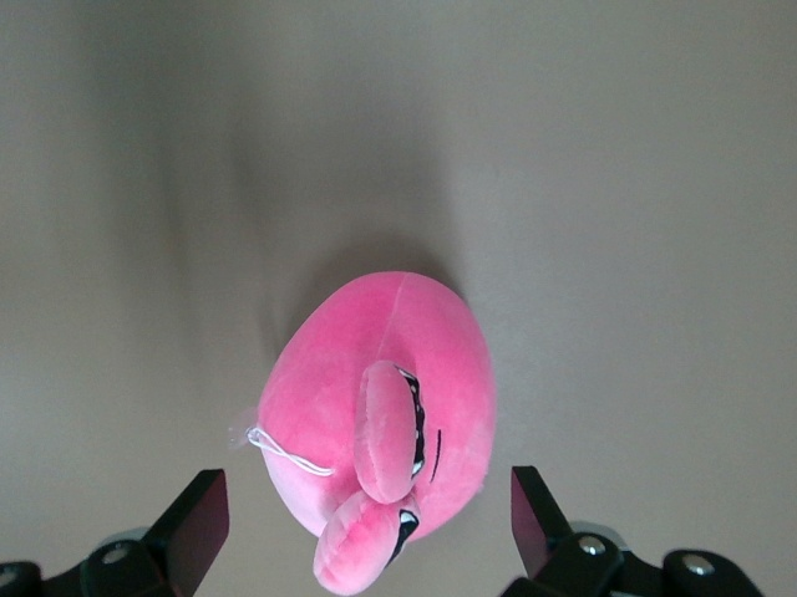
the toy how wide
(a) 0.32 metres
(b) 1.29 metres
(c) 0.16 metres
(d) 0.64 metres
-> c
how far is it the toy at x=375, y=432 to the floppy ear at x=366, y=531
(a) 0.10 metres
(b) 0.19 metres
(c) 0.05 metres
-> c
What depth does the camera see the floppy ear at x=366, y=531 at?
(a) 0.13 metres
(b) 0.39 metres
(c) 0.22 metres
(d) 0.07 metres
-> c
